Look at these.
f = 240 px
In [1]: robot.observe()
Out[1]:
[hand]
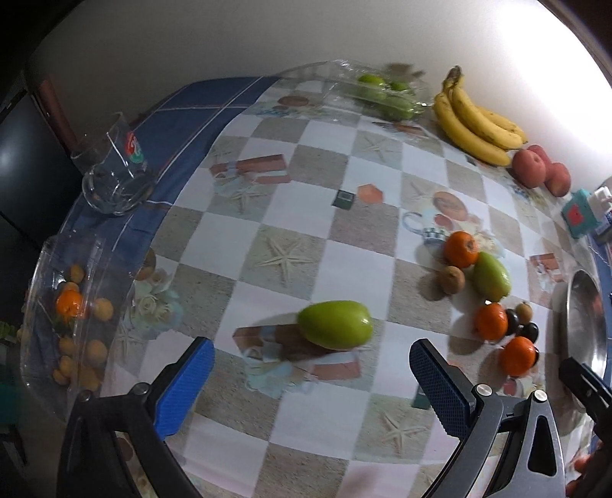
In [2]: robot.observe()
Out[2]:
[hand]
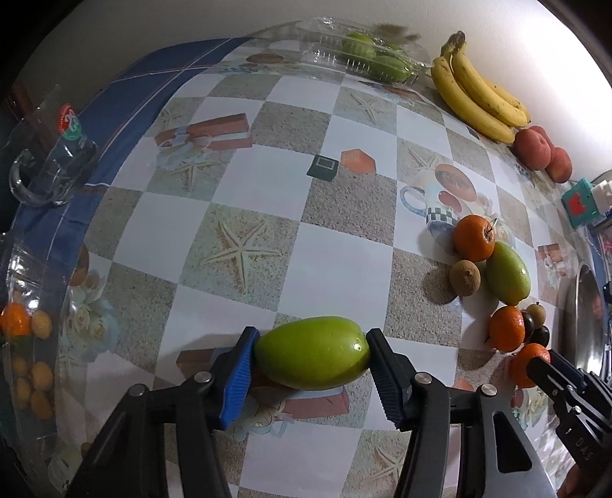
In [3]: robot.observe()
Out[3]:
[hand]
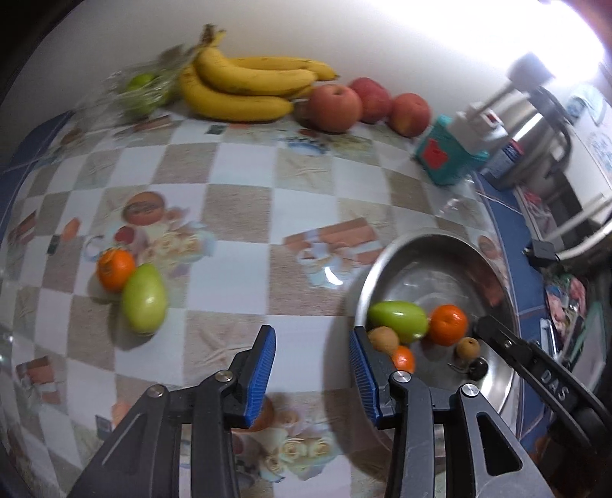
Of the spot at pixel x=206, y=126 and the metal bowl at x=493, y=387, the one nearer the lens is the metal bowl at x=493, y=387.
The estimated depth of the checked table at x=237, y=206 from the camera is 0.21 m.
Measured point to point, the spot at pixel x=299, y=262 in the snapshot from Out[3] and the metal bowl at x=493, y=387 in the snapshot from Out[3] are 0.27 m apart.
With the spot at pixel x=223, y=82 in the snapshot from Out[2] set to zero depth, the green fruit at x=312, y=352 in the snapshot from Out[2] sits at -0.10 m.
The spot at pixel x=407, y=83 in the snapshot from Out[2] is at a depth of 0.25 m.
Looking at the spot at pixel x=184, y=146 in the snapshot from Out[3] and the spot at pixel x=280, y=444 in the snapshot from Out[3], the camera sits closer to the spot at pixel x=280, y=444 in the snapshot from Out[3].
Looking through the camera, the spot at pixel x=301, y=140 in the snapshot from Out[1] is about 0.27 m away.
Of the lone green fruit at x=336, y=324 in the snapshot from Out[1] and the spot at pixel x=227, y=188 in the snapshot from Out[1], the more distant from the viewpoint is the spot at pixel x=227, y=188 in the snapshot from Out[1].
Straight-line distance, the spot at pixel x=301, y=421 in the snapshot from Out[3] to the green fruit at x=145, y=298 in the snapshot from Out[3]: 0.15 m.
